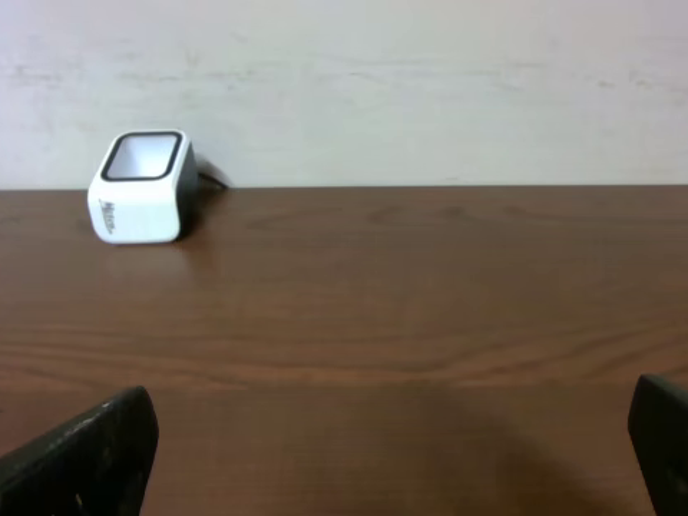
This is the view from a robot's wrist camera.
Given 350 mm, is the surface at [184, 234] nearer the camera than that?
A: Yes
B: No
B
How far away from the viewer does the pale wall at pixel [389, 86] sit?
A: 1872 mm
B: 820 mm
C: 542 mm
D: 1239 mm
C
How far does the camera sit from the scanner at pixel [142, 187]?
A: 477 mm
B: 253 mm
A
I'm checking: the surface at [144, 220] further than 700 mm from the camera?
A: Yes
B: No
B
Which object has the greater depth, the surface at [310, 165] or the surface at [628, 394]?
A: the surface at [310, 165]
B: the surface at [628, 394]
A
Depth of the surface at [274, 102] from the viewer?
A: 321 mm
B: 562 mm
B
